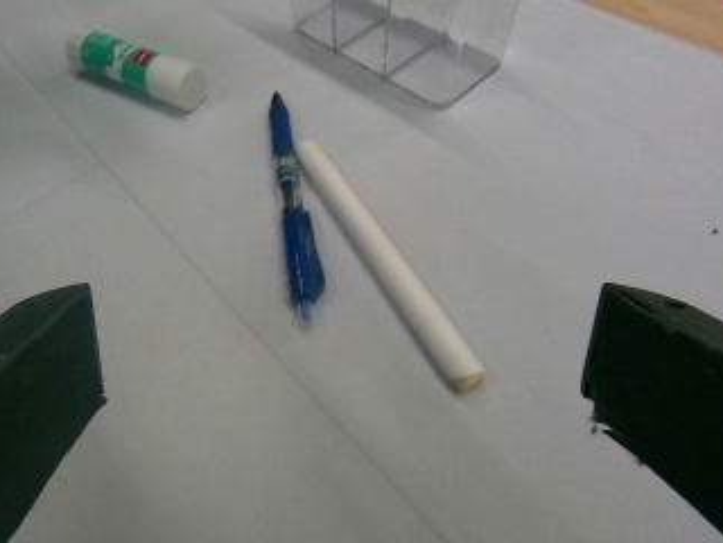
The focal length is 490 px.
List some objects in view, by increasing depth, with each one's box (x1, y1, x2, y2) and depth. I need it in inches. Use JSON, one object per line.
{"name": "white stick", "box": [296, 140, 484, 391], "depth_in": 7.7}
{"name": "blue pen", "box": [269, 93, 325, 324], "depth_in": 8.3}
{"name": "clear plastic organizer", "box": [291, 0, 520, 106], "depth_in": 9.7}
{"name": "green white glue stick", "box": [66, 32, 208, 111], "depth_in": 10.9}

